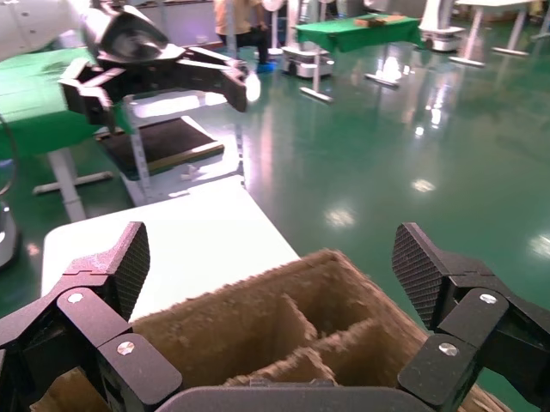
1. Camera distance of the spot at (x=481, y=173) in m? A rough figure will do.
2.7 metres
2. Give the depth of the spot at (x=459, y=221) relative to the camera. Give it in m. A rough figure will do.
2.2 metres
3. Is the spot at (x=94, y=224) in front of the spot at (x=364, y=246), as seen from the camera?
yes
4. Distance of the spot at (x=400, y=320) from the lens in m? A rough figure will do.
0.4 metres
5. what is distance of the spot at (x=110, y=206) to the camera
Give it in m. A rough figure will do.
2.2 metres
